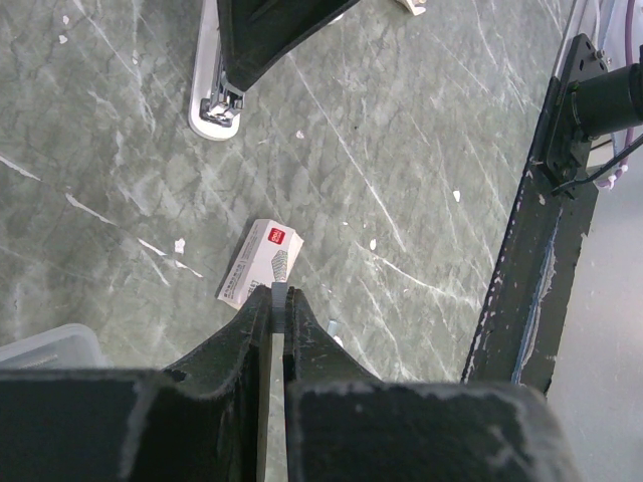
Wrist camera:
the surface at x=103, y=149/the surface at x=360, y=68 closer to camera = surface at x=103, y=149
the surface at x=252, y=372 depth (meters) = 0.078
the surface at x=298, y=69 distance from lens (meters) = 0.298
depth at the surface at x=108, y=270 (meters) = 0.218
